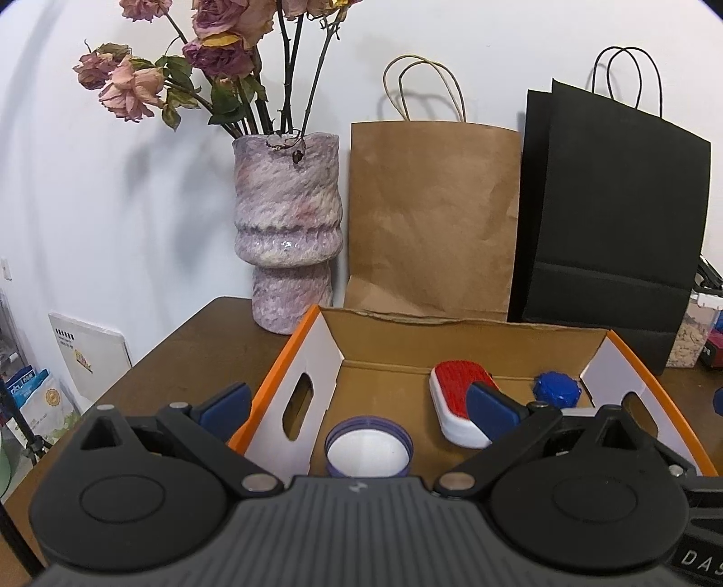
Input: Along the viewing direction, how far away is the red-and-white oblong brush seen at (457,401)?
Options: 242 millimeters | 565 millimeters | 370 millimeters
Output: 242 millimeters
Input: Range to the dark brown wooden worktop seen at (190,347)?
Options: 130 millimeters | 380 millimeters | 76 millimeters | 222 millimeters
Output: 380 millimeters
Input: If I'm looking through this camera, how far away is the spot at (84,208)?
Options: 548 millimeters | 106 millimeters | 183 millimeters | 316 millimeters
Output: 548 millimeters
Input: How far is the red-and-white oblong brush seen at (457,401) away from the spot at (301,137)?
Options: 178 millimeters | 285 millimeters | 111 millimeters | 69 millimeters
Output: 285 millimeters
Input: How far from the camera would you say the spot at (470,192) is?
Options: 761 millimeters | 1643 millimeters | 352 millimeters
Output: 352 millimeters
